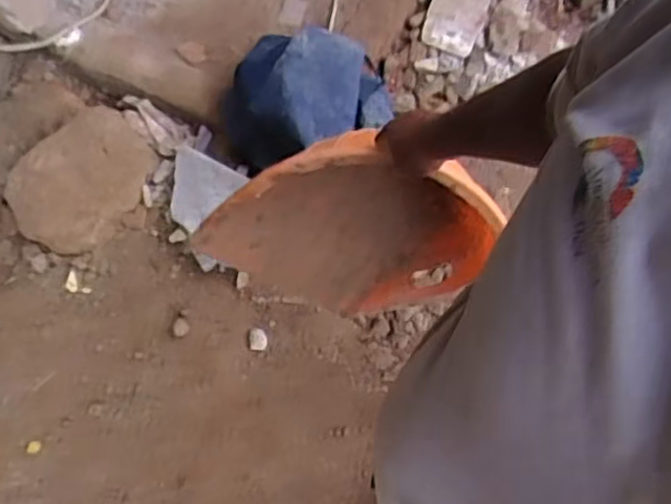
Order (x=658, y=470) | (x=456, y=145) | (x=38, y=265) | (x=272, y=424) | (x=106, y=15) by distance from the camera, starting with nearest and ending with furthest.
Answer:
(x=658, y=470) < (x=456, y=145) < (x=272, y=424) < (x=38, y=265) < (x=106, y=15)

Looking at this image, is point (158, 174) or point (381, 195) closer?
point (381, 195)

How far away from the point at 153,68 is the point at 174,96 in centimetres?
8.1

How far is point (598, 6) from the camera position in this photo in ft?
5.700

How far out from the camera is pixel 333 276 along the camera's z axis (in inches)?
46.63

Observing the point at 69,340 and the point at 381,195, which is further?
the point at 69,340

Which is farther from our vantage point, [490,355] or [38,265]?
[38,265]

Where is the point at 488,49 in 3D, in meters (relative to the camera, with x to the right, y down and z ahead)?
(0.373, -0.494, 1.704)

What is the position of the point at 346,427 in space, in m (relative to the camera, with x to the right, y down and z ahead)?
(0.023, 0.361, 1.431)

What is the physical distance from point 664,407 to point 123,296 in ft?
4.742

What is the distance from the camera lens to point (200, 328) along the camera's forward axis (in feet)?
5.013

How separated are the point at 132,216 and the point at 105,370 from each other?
0.345 metres

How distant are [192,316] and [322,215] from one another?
0.577 metres

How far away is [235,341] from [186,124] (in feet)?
1.732

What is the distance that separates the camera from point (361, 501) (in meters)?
1.392

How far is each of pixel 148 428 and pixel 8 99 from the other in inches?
36.20

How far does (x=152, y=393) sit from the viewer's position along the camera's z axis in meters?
1.486

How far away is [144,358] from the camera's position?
4.957ft

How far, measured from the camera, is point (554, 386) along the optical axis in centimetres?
29.0

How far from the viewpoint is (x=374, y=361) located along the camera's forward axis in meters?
1.479

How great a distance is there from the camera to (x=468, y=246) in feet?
3.583

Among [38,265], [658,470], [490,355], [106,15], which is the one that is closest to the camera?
[658,470]

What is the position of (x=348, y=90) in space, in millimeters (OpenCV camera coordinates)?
(27, -327, 1415)
